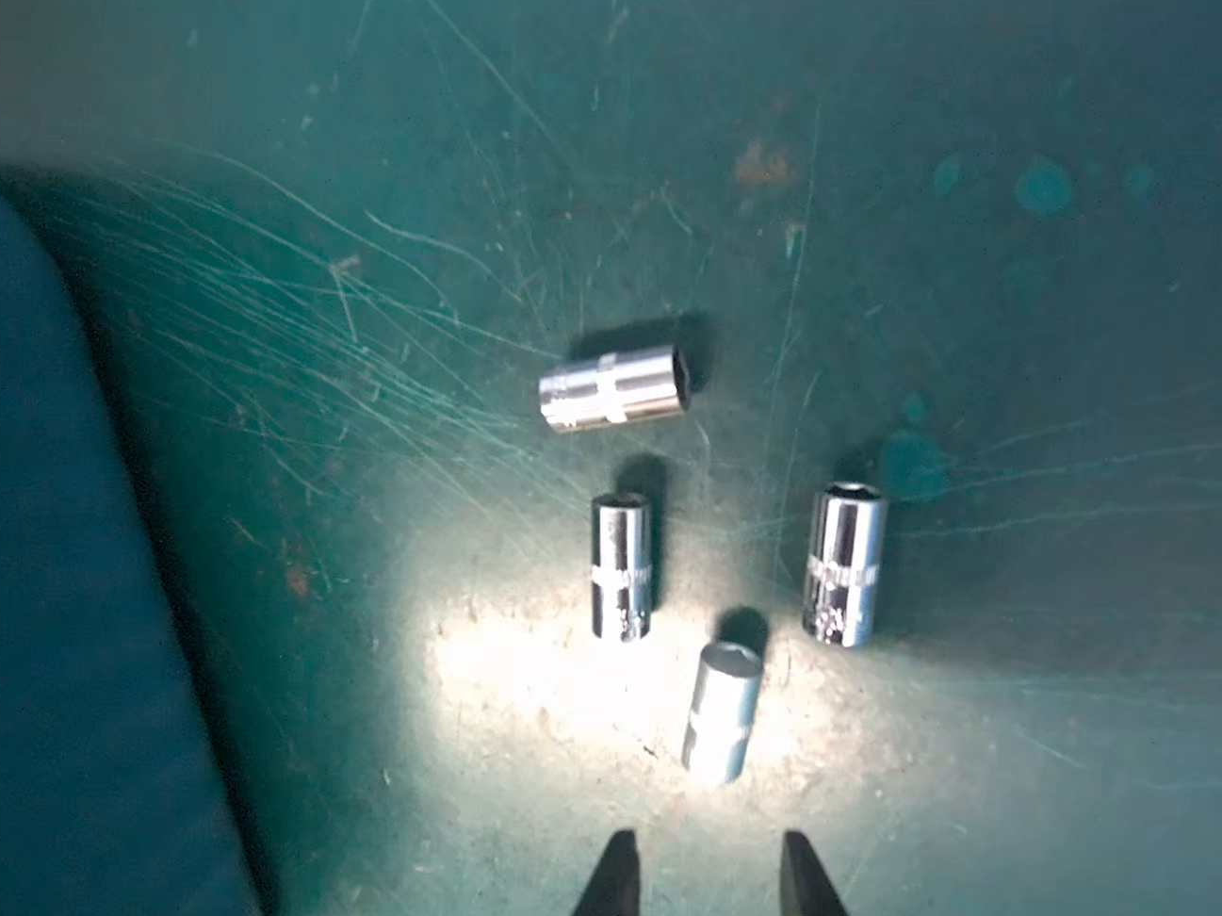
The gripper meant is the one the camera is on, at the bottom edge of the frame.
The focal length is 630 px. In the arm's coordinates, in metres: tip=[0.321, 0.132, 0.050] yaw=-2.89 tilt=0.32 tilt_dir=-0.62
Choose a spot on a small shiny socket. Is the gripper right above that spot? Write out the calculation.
Small shiny socket: at (728, 679)
Going straight down, the gripper lands at: (727, 771)
Gap right in the picture ≈ 0.000 m
Gap up in the picture ≈ 0.019 m
Picture right, in the arm's axes = (cos(yaw), sin(yaw)) = (cos(-2.89), sin(-2.89)) = (-0.969, -0.249)
Picture up, in the arm's axes = (-sin(yaw), cos(yaw)) = (0.249, -0.969)
Move = gap right × picture right + gap up × picture up = 0.000 × (-0.969, -0.249) + 0.019 × (0.249, -0.969) = (0.005, -0.018) m
Goal = tip + move = (0.321, 0.132) + (0.005, -0.018) = (0.326, 0.114) m
Length of the move = √(0.005² + (-0.018)²) = 0.019 m
Lined up (within 0.02 m)? 0.019 < 0.02, so yes
